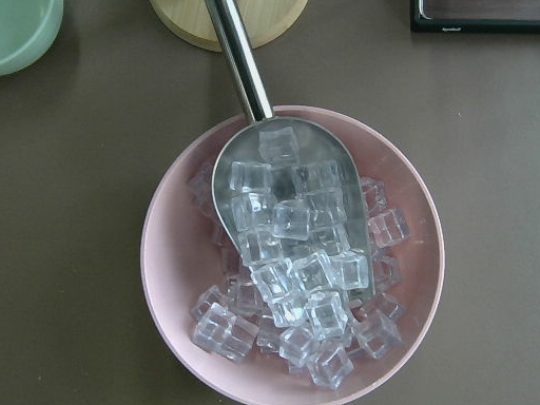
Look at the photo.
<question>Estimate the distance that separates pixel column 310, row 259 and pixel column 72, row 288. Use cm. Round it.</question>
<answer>~22 centimetres</answer>
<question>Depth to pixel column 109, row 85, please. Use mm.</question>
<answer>~441 millimetres</answer>
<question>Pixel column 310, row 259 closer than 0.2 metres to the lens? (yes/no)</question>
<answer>No</answer>
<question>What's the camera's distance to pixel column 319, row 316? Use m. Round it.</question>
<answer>~0.32 metres</answer>
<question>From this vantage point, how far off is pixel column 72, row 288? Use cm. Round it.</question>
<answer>~42 centimetres</answer>
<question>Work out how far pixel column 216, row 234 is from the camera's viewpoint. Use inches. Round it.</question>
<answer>~15 inches</answer>
